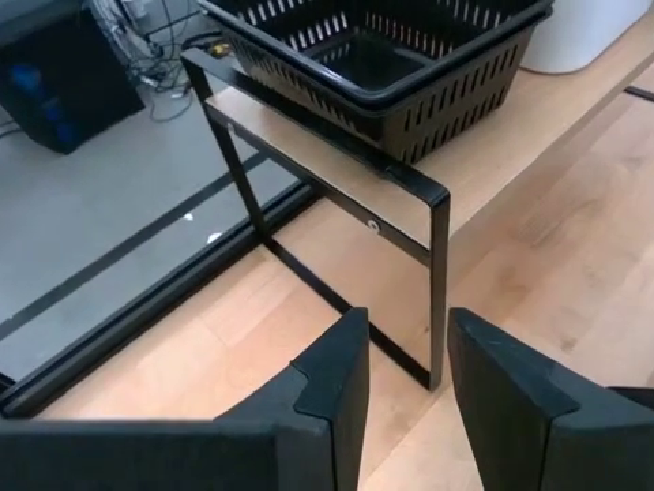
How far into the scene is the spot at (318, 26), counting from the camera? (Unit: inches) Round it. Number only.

11

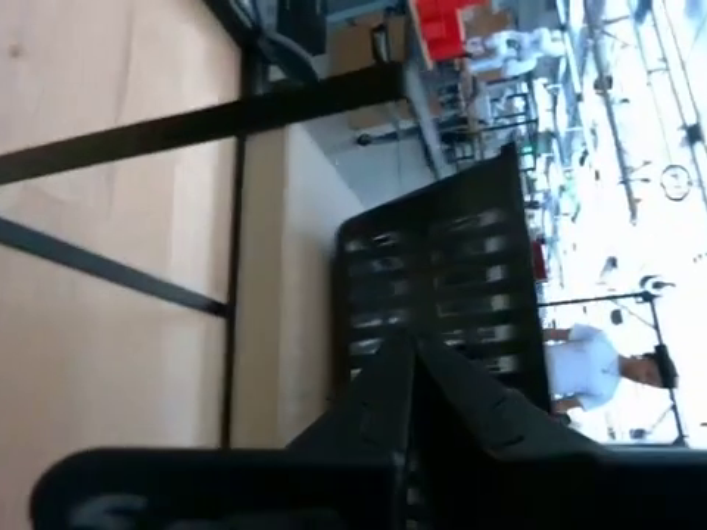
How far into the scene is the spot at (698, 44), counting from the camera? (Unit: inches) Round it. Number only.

128

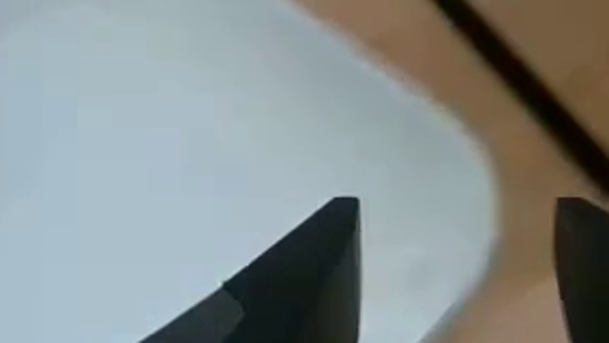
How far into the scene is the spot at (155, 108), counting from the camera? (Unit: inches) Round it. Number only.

8

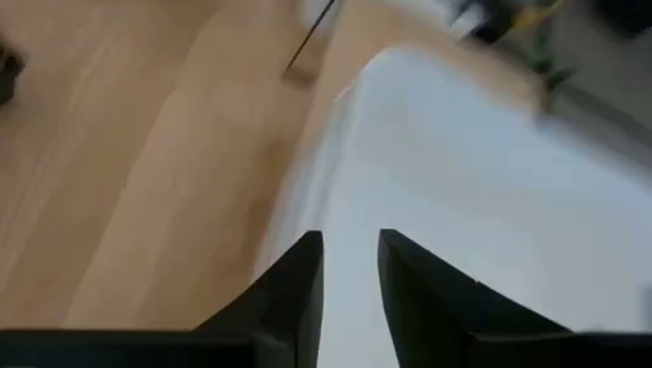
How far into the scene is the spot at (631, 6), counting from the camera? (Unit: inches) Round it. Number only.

103

